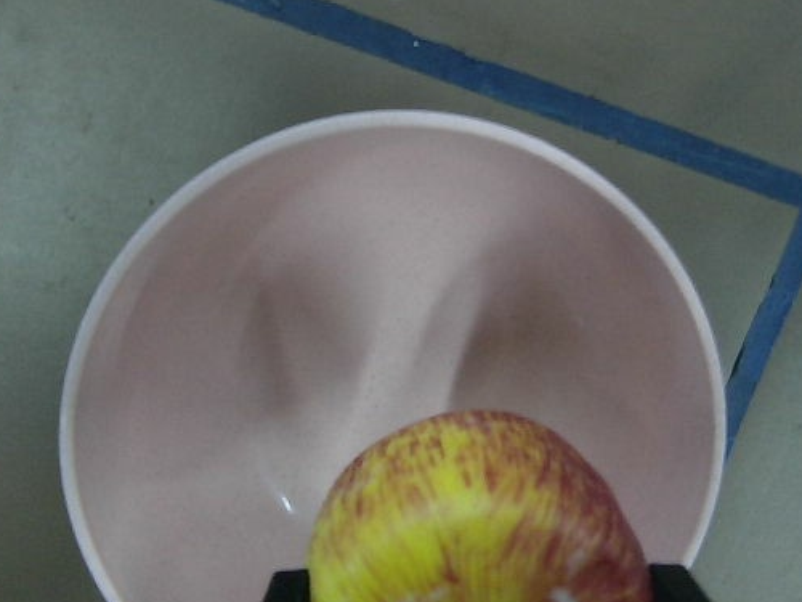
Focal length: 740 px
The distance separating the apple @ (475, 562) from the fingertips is 0.035 m.
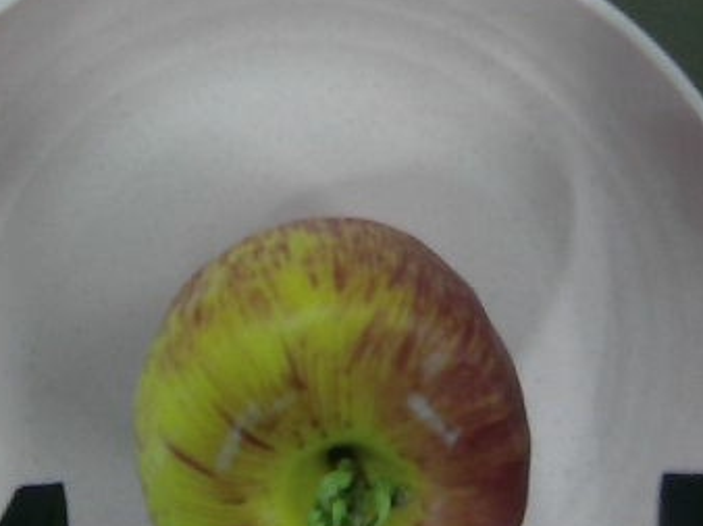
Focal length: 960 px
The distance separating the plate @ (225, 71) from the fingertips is 0.089 m.
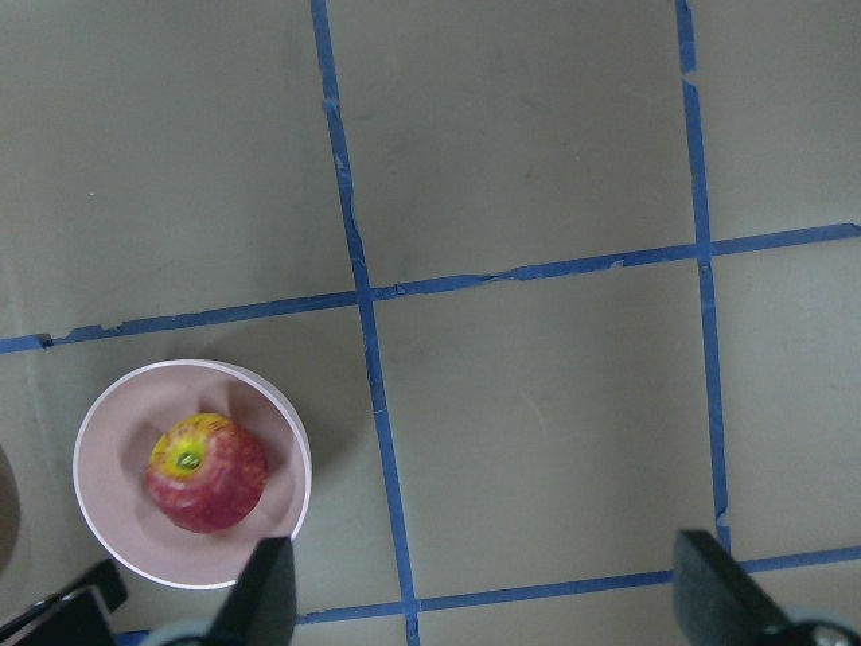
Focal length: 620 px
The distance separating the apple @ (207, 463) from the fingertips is 0.285 m.
